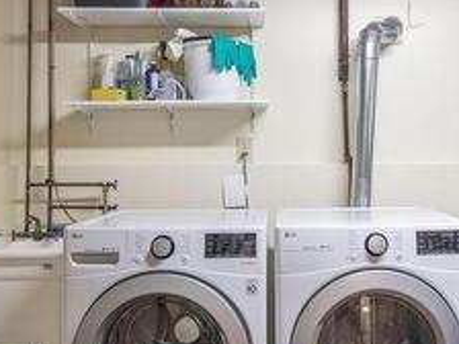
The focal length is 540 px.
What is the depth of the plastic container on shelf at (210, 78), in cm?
252.9
